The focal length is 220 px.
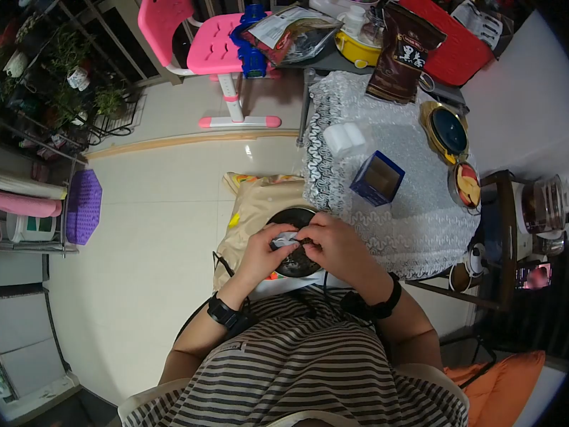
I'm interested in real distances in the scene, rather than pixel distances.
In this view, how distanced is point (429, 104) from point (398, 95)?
0.465 feet

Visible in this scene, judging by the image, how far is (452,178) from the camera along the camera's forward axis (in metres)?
0.46

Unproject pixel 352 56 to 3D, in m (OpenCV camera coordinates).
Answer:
(0.212, -0.465, 0.508)

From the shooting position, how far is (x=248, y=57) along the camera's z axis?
1.740 feet

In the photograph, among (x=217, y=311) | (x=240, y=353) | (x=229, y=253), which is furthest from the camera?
(x=229, y=253)

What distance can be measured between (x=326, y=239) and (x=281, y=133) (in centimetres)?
83.6

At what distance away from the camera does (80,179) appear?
37.90 inches

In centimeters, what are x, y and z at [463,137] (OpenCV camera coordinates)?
(56.2, -23.6, 48.0)

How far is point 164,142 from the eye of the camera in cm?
96.8

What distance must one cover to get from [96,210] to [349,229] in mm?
1418

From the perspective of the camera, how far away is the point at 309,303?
0.43 meters

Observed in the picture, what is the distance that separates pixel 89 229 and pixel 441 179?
171.7cm

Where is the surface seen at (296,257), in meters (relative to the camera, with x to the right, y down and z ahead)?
(0.027, 0.095, 0.475)

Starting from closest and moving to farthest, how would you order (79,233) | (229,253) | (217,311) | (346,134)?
1. (217,311)
2. (346,134)
3. (229,253)
4. (79,233)

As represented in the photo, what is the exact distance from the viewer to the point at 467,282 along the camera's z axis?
620mm

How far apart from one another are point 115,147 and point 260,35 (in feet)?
3.46

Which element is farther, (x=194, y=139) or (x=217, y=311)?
(x=194, y=139)

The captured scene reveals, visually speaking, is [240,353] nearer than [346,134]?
Yes

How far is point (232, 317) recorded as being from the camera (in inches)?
13.58

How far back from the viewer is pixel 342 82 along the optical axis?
49.1 centimetres

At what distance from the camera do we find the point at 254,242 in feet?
1.22

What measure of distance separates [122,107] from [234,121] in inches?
26.26

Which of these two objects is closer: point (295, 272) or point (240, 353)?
point (240, 353)
